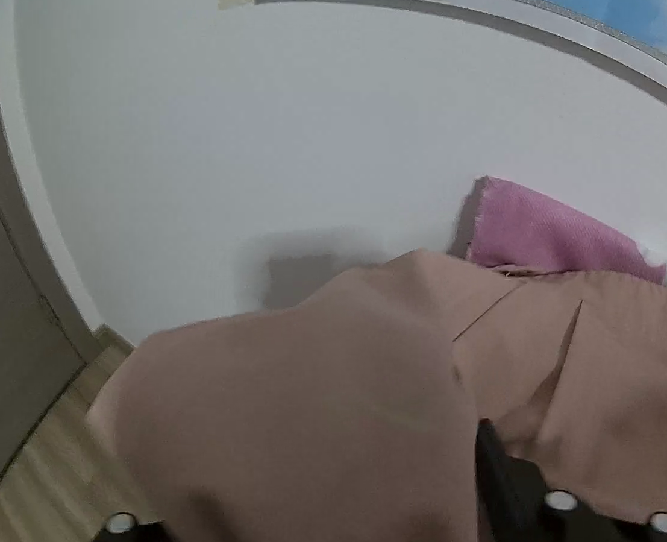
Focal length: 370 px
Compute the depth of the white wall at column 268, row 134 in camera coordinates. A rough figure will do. About 26 cm
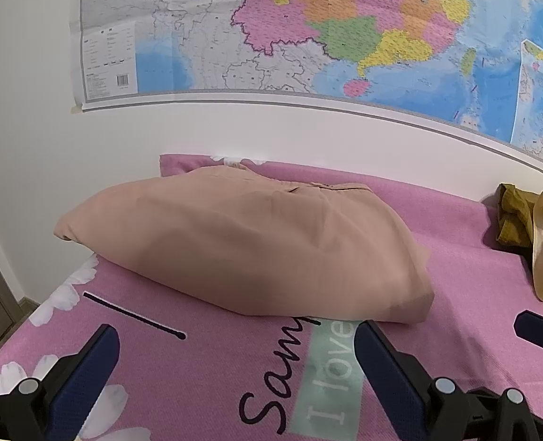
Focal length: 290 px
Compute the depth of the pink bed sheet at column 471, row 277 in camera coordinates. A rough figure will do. About 28 cm
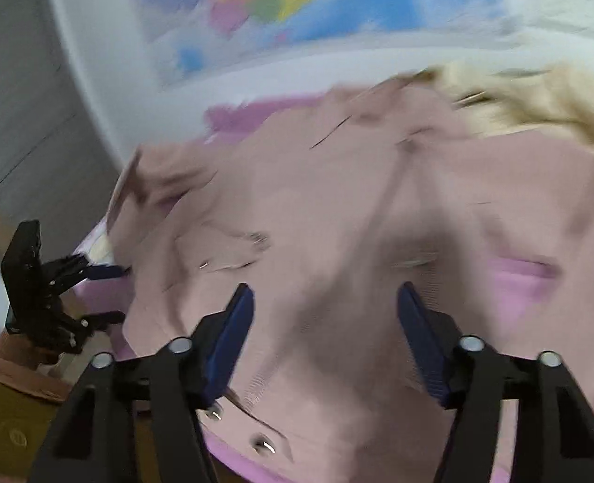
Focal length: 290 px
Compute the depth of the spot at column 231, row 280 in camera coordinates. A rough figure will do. About 29 cm
